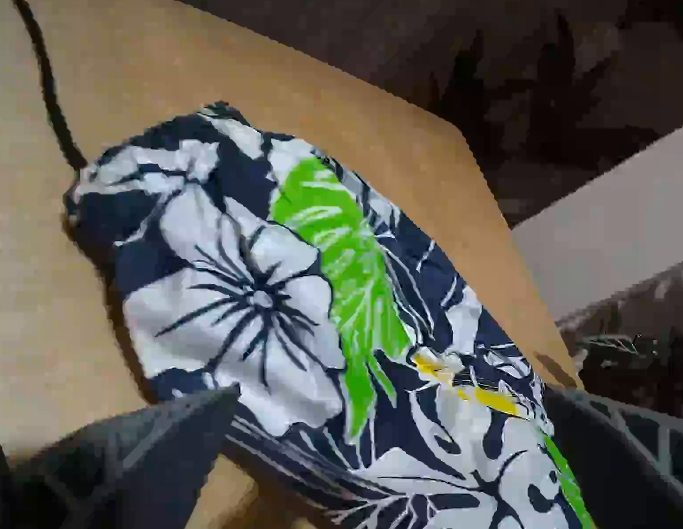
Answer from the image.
the surface at column 78, row 441 distance to camera: 3 inches
farther one between the surface at column 186, row 59 and the surface at column 51, row 317: the surface at column 186, row 59
the surface at column 500, row 194 distance to camera: 49 inches
